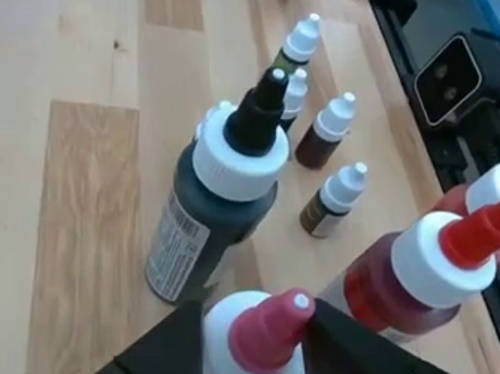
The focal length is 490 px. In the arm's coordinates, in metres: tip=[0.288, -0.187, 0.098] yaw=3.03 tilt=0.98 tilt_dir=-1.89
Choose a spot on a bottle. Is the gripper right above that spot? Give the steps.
Bottle: pixel (247, 368)
Where the gripper would land: (256, 323)
Offset right in the picture ≈ -0.001 m
Offset up in the picture ≈ -0.009 m
Picture right, in the arm's axes = (cos(yaw), sin(yaw)) = (cos(3.03), sin(3.03)) = (-0.994, 0.111)
Picture up, in the arm's axes = (-sin(yaw), cos(yaw)) = (-0.111, -0.994)
Move = offset right × picture right + offset up × picture up = -0.001 × (-0.994, 0.111) + (-0.009) × (-0.111, -0.994) = (0.002, 0.009) m
New position = tip + move = (0.288, -0.187) + (0.002, 0.009) = (0.290, -0.178) m
Length of the move = √(0.002² + 0.009²) = 0.009 m
Lined up (within 0.02 m)? 0.009 < 0.02, so yes
